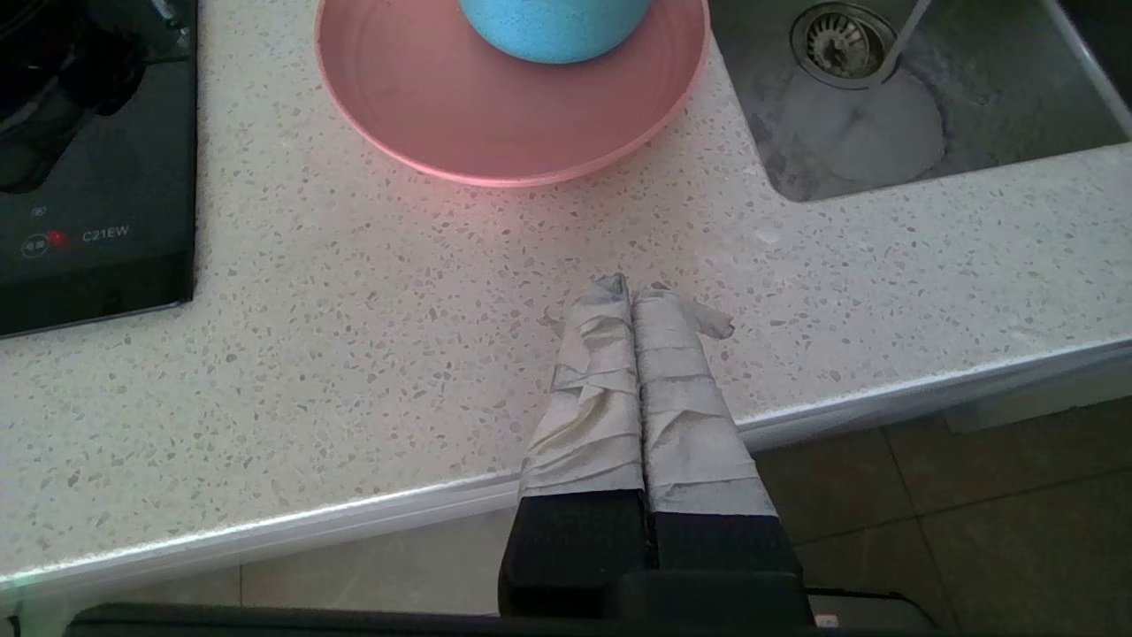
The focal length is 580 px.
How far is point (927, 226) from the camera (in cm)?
28.2
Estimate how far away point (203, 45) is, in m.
0.313
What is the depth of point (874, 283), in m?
0.271
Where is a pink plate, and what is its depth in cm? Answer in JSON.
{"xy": [493, 120], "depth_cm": 29.0}
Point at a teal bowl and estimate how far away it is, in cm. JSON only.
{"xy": [552, 32], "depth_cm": 27.7}
